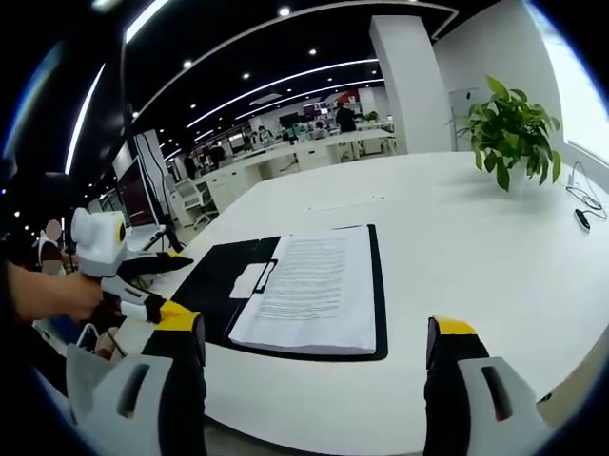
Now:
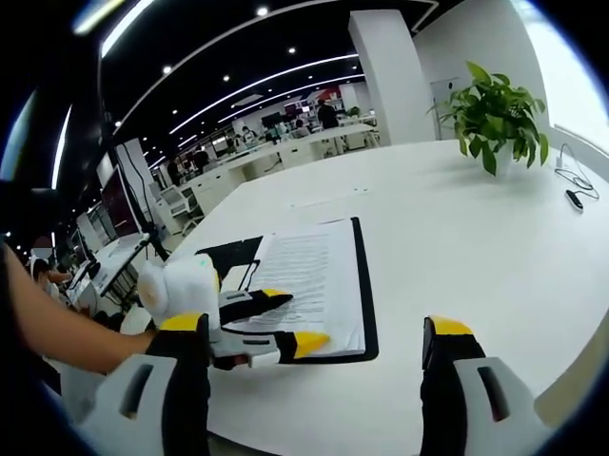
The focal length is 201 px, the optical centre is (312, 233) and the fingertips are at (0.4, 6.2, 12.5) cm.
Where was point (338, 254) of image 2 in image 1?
[354, 258]
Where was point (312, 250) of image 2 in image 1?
[329, 253]
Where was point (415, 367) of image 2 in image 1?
[421, 367]
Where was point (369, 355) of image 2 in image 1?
[379, 355]
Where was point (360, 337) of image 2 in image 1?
[371, 337]
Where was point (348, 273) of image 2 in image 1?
[363, 276]
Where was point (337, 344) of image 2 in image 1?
[349, 342]
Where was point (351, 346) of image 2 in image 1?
[362, 345]
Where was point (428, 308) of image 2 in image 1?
[436, 313]
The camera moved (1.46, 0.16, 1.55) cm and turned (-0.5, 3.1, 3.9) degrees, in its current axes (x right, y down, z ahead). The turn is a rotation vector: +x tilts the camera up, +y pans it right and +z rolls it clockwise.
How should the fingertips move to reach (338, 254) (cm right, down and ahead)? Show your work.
Same point in image 1: (354, 258)
Lens distortion: small
Without the rotation = (354, 258) rotated by (0.5, -3.1, -3.9) degrees = (344, 253)
Disparity in x = 344 − 338 = 6 px, too small to triangulate
Depth by eye ≈ 34.8 cm
Right of the camera = (x − centre x) × depth / focal length = (338 − 312) × 34.8 / 201 = 4.5 cm
Down from the camera = (y − centre y) × depth / focal length = (254 − 233) × 34.8 / 201 = 3.6 cm
From the fingertips = (right, down, depth) − fingertips = (4.5, 3.6, 34.8) − (0.4, 6.2, 12.5) = (4.1, -2.6, 22.3) cm
Between the fingers? no
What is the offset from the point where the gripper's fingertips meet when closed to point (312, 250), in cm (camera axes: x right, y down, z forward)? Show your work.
Same point in image 1: (329, 253)
Lens distortion: small
Without the rotation = (329, 253) rotated by (0.5, -3.1, -3.9) degrees = (319, 250)
Disparity in x = 319 − 312 = 7 px, too small to triangulate
Depth by eye ≈ 38.0 cm
Right of the camera = (x − centre x) × depth / focal length = (312 − 312) × 38.0 / 201 = 0.0 cm
Down from the camera = (y − centre y) × depth / focal length = (250 − 233) × 38.0 / 201 = 3.2 cm
From the fingertips = (right, down, depth) − fingertips = (0.0, 3.2, 38.0) − (0.4, 6.2, 12.5) = (-0.4, -3.0, 25.5) cm
Between the fingers? no
